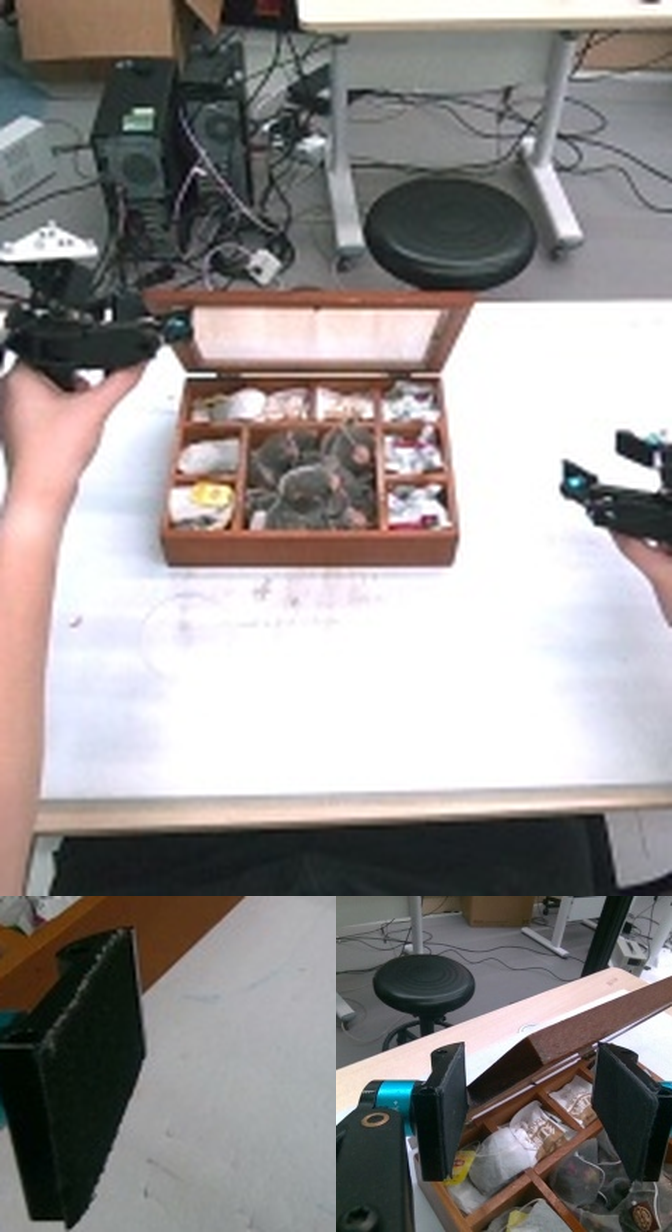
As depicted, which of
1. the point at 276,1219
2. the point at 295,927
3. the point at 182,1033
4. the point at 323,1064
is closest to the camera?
the point at 276,1219

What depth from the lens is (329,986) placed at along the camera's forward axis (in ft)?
0.76

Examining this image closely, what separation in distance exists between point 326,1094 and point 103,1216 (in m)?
0.08

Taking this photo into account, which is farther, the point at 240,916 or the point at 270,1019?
the point at 240,916

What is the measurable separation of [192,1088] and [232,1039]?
0.03 m

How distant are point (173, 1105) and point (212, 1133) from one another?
1.8 cm

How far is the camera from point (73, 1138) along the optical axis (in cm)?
8.6

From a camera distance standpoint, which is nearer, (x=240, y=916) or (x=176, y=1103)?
(x=176, y=1103)

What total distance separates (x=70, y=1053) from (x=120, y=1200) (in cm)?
11.8

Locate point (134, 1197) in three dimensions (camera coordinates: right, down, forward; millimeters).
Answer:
(-9, 40, 193)

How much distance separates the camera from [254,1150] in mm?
195

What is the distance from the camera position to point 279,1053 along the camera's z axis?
21.7cm

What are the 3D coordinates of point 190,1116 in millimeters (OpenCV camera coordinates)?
(8, 17, 208)

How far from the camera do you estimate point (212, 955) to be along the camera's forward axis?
256 mm

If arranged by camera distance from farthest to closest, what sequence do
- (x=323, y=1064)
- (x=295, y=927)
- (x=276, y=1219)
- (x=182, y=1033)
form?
(x=295, y=927) → (x=182, y=1033) → (x=323, y=1064) → (x=276, y=1219)

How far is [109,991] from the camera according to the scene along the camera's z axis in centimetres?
9.7

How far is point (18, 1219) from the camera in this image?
0.20 metres

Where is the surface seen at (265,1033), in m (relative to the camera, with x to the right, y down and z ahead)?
(0.037, -0.011, 0.224)

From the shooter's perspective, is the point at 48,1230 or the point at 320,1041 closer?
the point at 48,1230

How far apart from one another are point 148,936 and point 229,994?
39mm

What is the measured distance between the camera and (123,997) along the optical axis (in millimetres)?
103

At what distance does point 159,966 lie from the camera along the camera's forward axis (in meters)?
0.25

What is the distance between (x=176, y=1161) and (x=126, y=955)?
0.344ft
